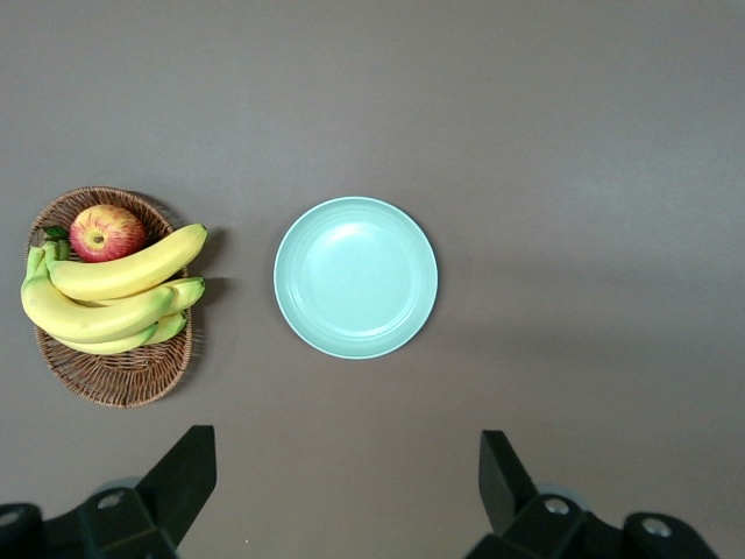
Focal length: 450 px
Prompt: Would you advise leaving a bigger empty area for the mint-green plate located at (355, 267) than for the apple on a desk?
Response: Yes.

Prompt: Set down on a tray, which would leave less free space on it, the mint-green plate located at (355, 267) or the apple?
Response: The mint-green plate.

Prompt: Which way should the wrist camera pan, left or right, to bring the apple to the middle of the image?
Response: Left.

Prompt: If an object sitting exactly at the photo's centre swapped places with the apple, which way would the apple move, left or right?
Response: Right.

